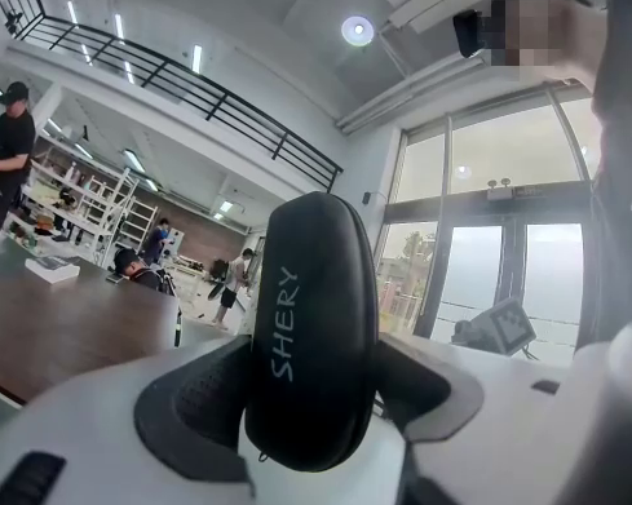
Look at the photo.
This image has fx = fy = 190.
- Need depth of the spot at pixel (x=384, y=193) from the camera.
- Around 2.87 m.
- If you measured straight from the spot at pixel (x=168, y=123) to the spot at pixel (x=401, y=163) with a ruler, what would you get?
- Around 3.67 m.
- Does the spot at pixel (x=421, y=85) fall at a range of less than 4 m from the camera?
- Yes.
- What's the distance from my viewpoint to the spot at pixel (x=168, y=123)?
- Around 1.98 m.
